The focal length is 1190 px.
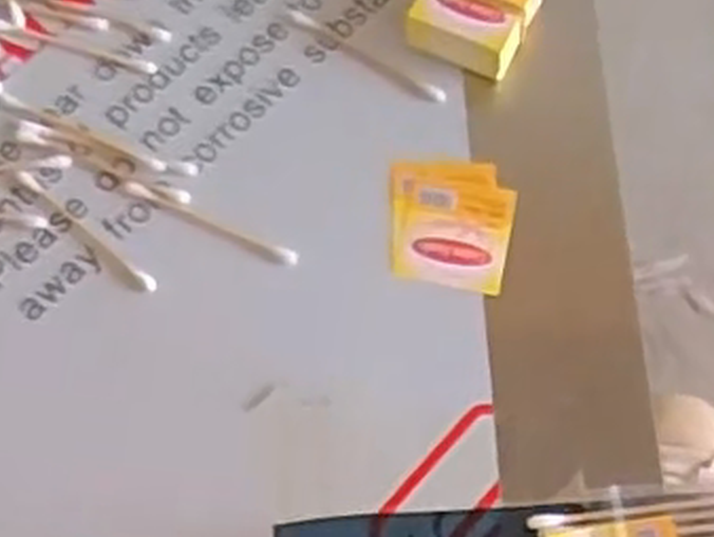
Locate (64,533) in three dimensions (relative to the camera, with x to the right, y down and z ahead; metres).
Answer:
(-0.097, 0.088, 0.399)

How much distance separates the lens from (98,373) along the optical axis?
0.424 metres

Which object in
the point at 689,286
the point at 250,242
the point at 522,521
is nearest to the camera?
the point at 522,521

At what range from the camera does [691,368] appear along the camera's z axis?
0.895 metres

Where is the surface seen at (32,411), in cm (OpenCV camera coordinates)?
(-11.2, 4.9, 41.6)

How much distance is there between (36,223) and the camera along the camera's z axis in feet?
1.460

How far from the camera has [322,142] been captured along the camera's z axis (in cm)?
45.9

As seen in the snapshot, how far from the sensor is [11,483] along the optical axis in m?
0.405

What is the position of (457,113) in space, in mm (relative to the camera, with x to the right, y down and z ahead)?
(39, -60, 462)

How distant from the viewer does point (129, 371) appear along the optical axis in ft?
1.391

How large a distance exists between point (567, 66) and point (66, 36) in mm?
200

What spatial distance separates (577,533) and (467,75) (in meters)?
0.186

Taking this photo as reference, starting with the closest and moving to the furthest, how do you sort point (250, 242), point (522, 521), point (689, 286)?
point (522, 521) < point (250, 242) < point (689, 286)

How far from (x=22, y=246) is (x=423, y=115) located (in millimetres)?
158

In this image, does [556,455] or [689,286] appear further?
[689,286]

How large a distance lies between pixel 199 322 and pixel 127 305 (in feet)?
0.089

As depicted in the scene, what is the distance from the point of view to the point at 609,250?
1.433ft

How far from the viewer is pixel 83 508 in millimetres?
402

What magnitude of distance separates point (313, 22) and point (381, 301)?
0.405ft

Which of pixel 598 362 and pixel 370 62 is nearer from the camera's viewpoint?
pixel 598 362

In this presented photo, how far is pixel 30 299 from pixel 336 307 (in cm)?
11.0

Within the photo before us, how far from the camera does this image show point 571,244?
17.27 inches
